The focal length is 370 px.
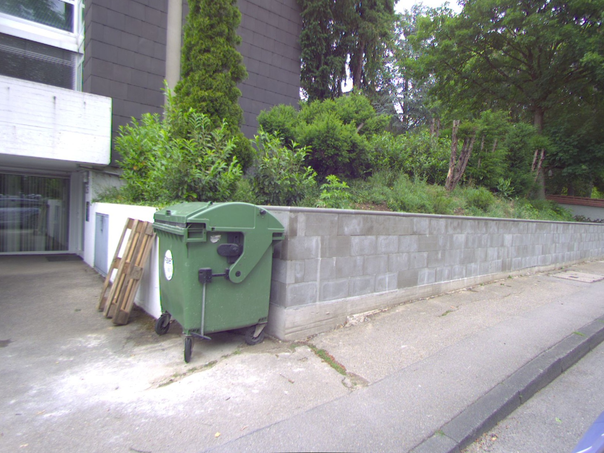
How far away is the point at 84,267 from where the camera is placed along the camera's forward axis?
25.8 feet

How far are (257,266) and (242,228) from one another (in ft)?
1.42

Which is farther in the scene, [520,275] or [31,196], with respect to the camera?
[31,196]

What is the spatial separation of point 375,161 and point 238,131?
518 cm

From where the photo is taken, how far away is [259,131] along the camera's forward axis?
5.74 m

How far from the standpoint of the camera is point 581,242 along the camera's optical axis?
10663mm

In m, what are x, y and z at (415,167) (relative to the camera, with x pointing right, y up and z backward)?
(3.40, 1.70, -11.04)

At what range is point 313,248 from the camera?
427 centimetres

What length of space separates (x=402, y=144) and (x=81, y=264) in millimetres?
8773

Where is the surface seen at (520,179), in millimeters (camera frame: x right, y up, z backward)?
(7991, 1630, -13345)

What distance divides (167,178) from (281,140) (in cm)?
311

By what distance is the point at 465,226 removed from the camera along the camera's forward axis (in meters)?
6.40

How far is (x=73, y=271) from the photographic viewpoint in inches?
293

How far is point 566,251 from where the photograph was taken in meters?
9.87

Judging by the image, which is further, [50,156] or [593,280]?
[593,280]

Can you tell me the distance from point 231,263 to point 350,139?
14.5ft

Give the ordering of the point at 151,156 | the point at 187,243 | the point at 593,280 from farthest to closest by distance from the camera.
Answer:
the point at 593,280
the point at 151,156
the point at 187,243

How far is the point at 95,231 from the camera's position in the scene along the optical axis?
7.78 meters

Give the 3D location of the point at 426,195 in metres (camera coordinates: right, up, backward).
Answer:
(3.06, 0.73, -9.06)

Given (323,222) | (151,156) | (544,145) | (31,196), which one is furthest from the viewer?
(544,145)

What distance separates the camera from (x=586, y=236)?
1087cm

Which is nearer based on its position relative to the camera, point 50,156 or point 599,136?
point 50,156

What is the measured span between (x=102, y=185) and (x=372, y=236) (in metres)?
6.29
